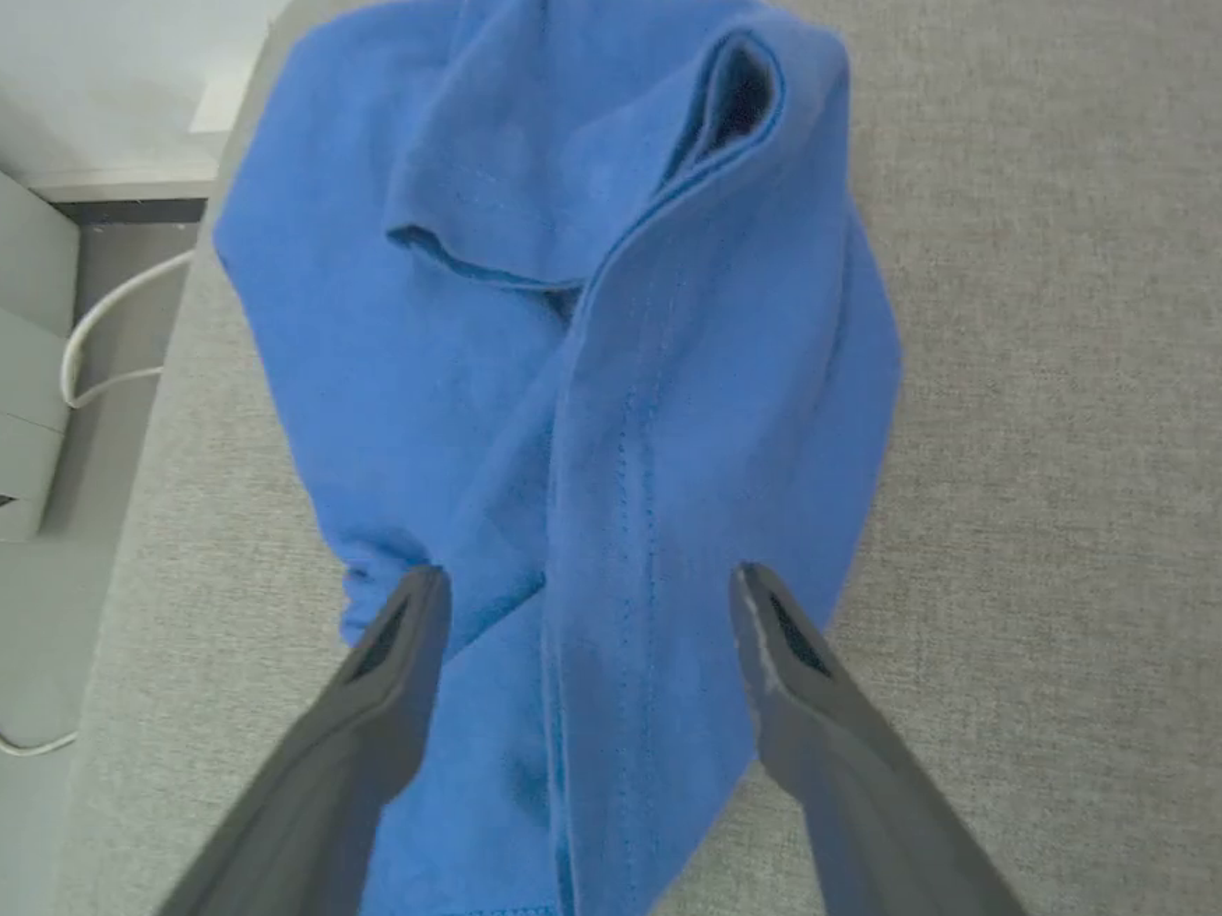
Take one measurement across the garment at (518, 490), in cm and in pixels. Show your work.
Physical size ~ 13.7 cm
Endpoints: (320, 525), (887, 428)
Size in the image = sqrt((887 - 320)**2 + (525 - 428)**2) = 575 px
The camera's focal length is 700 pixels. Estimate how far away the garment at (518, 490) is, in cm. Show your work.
Depth = focal length * physical size / size in the image = 700 * 13.7 / 575 = 16.7 cm
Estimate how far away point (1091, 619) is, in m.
0.156
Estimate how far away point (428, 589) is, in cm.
9.2
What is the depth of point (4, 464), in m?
0.625
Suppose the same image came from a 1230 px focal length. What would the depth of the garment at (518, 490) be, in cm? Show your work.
Depth = focal length * physical size / size in the image = 1230 * 13.7 / 575 = 29.3 cm
